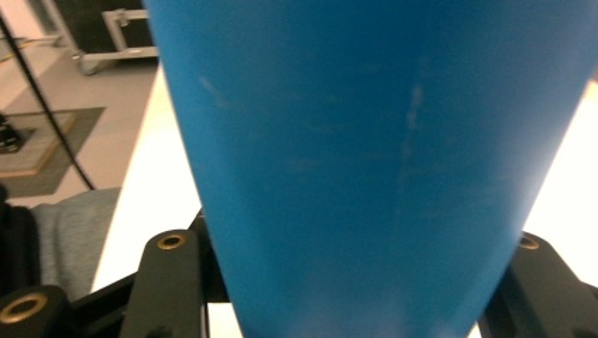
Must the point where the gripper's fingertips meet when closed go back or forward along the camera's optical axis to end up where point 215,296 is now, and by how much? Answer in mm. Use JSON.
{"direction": "back", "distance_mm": 35}

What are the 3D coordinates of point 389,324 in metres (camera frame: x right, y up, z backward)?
(0.019, -0.032, -0.063)

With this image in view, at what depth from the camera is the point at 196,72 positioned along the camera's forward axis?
1.55 inches

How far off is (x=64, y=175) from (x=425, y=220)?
4.855ft

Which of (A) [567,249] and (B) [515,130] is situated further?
(A) [567,249]

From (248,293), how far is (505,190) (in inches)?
2.02

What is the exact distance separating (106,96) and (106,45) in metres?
0.331

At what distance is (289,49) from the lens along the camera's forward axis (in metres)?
0.035

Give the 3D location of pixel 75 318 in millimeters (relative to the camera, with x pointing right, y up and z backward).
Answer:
(-47, -32, -64)

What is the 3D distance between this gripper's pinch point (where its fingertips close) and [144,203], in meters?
0.188

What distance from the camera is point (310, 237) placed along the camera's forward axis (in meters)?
0.051

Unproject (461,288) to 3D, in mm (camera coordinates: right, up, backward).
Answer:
(33, -24, -61)

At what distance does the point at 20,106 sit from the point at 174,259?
2.060 m

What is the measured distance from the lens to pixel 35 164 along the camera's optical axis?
1.213 m

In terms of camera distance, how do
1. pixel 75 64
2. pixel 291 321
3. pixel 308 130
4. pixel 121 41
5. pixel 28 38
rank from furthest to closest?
pixel 28 38
pixel 75 64
pixel 121 41
pixel 291 321
pixel 308 130

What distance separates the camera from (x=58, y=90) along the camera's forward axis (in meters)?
1.683

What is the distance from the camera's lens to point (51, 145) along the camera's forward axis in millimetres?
1298

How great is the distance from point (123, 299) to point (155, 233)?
0.543ft

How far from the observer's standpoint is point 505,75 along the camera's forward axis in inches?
1.44

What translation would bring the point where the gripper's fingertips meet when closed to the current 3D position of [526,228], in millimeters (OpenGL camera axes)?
(159, -38, -112)

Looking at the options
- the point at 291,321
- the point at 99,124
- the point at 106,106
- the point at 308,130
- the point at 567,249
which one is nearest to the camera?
the point at 308,130

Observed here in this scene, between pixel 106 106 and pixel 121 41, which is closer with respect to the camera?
pixel 106 106

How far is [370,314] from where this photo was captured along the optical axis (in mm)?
62

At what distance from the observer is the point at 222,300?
0.079 m

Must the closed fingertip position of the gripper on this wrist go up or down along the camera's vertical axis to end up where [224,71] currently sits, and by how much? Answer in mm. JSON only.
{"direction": "up", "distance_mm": 19}

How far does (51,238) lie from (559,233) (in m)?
0.450

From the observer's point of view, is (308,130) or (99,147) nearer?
(308,130)
